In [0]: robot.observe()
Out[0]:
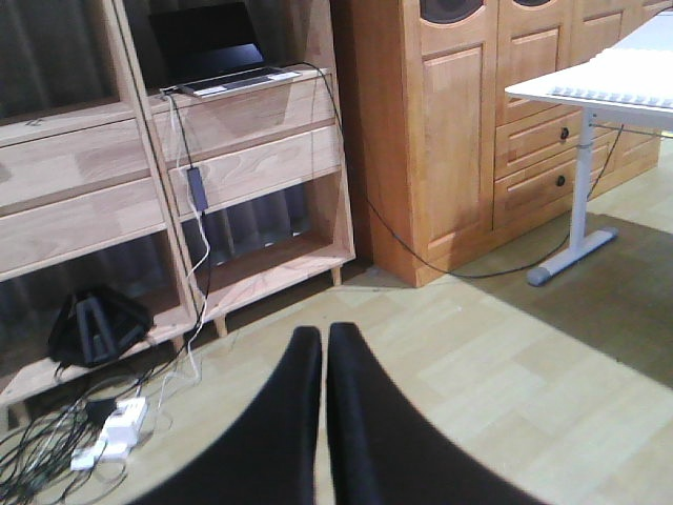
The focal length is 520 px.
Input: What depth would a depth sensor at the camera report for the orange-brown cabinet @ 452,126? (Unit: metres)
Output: 1.7 m
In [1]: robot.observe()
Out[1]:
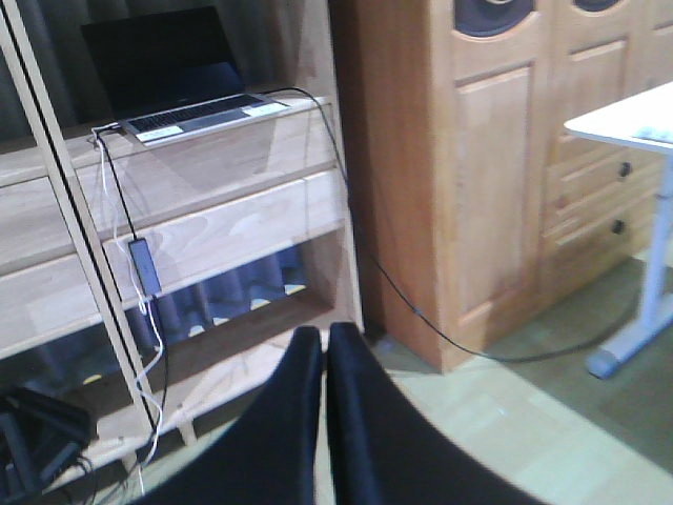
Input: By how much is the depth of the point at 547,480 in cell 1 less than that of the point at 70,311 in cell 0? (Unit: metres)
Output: 0.4 m
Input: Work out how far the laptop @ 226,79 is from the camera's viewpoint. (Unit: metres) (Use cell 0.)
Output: 1.5 m
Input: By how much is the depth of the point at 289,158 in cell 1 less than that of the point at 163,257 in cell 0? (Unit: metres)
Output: 0.5 m
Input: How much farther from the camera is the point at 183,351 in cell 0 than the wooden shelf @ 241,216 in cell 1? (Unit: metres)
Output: 0.5 m
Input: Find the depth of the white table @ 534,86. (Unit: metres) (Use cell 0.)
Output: 1.5 m
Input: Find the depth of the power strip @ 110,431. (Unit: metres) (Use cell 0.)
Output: 1.4 m
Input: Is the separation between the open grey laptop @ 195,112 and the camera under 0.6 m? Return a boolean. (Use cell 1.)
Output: false
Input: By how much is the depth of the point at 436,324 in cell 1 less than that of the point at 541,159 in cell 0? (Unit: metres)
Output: 0.6 m
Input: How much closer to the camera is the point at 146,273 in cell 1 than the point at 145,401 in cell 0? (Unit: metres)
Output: 0.4 m
